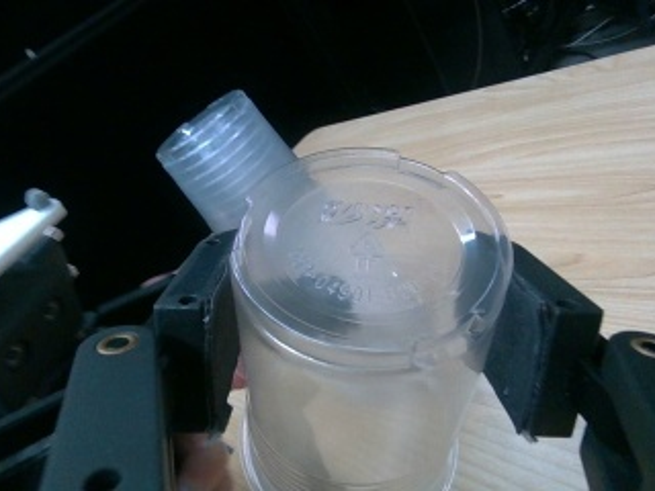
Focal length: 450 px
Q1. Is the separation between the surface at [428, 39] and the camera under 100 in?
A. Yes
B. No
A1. A

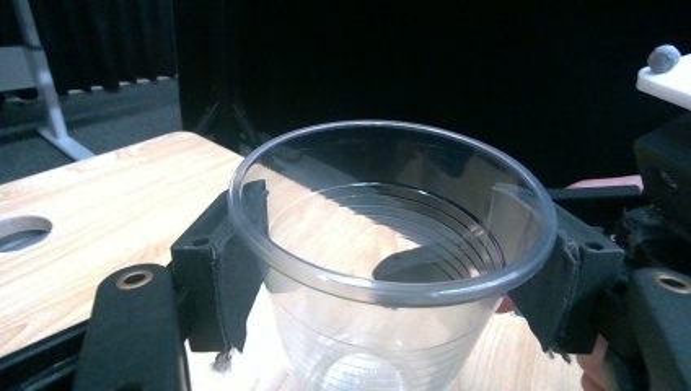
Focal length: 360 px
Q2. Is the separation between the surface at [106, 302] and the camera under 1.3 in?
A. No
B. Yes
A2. A

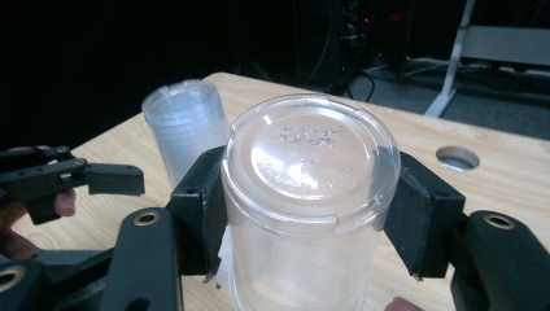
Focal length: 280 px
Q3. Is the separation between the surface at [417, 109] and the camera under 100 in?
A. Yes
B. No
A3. A

